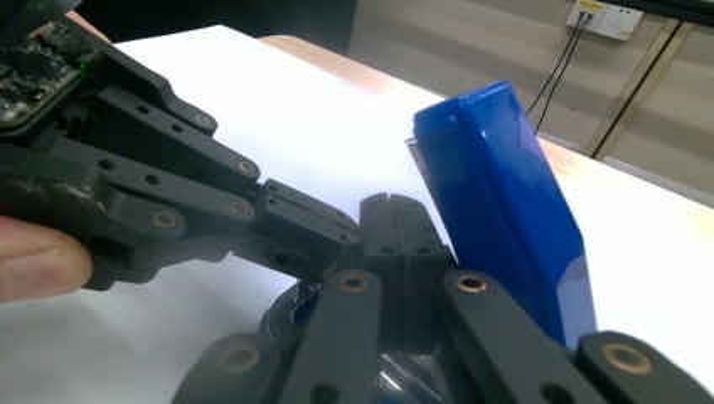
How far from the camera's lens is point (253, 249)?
11.2 cm

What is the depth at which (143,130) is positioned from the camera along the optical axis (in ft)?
0.348

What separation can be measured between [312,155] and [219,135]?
0.220ft

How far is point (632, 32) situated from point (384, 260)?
1.318m

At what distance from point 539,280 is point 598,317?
0.139m

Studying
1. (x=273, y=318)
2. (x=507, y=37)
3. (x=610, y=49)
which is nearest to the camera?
(x=273, y=318)

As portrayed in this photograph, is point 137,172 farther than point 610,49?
No

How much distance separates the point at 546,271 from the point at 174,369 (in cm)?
13.0

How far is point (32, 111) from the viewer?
0.259ft

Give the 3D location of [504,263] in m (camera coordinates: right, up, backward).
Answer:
(0.028, -0.012, -0.070)

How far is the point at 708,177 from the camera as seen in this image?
1.084 metres

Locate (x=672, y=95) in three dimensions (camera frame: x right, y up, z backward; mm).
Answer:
(908, 305, -1043)

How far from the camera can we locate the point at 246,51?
37.6 centimetres

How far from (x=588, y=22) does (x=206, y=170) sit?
4.223 ft

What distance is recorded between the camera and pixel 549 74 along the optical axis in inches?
45.62

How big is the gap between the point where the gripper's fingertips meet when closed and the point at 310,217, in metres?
0.025

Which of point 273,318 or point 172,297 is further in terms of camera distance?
point 172,297

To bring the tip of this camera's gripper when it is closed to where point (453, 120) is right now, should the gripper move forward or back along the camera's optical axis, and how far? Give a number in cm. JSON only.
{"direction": "back", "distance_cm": 4.5}

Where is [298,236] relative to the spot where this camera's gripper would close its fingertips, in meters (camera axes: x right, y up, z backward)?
(-0.027, -0.005, -0.003)

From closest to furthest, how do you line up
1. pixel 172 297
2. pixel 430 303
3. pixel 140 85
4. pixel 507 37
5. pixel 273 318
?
pixel 430 303 < pixel 140 85 < pixel 273 318 < pixel 172 297 < pixel 507 37

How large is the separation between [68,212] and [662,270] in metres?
0.267

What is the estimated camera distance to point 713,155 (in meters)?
1.057

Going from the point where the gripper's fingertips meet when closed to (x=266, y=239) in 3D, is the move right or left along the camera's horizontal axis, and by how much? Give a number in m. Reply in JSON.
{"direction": "left", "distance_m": 0.036}

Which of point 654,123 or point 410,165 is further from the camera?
point 654,123

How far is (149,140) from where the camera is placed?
0.108 m

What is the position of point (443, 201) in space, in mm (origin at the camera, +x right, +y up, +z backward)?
(17, 0, -73)

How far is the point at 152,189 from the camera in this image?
0.089m
